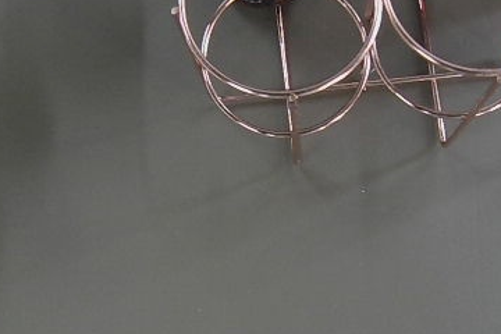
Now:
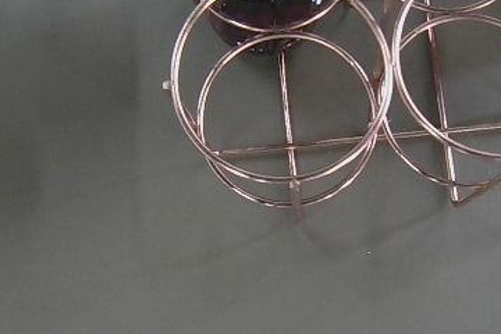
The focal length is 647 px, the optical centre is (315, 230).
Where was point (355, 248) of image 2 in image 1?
[350, 187]
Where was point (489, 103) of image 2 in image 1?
[474, 52]
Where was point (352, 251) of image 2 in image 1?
[347, 189]
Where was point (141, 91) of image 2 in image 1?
[147, 43]
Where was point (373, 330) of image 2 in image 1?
[368, 263]
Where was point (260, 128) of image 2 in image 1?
[260, 77]
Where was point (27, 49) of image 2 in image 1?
[39, 6]
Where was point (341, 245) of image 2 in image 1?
[337, 184]
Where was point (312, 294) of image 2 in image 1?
[310, 230]
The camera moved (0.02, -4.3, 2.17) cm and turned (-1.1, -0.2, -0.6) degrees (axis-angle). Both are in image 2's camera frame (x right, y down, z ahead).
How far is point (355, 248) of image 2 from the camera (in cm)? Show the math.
In image 1: (350, 187)
Lens distortion: small
With the camera's turn undone = (350, 187) rotated by (1.1, 0.2, 0.6) degrees = (353, 175)
Shift in y = 175 - 248 = -73 px
Pixels from centre = 175 - 230 = -55 px
Depth = (focal length * move down - pixels from centre * move ahead) / shift = (647 * (-4.3) - (-55) * 2.17) / (-73) = (-2782.1 - (-119.35)) / (-73) = -2662.75 / (-73) = 36.5 cm
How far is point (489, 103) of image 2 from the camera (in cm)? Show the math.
In image 1: (474, 52)
Lens distortion: small
With the camera's turn undone = (474, 52) rotated by (1.1, 0.2, 0.6) degrees = (479, 40)
Shift in y = 40 - 103 = -63 px
Pixels from centre = 40 - 230 = -190 px
Depth = (focal length * move down - pixels from centre * move ahead) / shift = (647 * (-4.3) - (-190) * 2.17) / (-63) = (-2782.1 - (-412.3)) / (-63) = -2369.8 / (-63) = 37.6 cm
